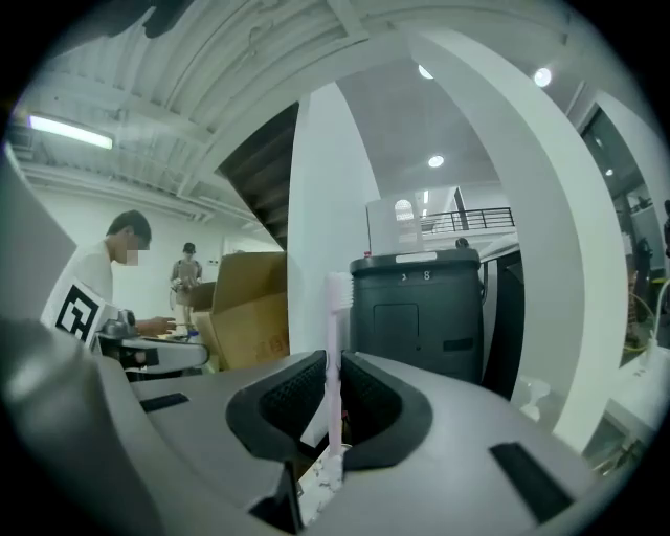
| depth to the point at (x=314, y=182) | 0.80 meters |
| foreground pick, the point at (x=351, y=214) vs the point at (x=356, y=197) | the point at (x=351, y=214) |
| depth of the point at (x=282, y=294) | 0.85 meters |
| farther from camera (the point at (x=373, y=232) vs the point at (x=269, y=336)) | the point at (x=373, y=232) |
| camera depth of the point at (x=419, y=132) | 3.42 meters |
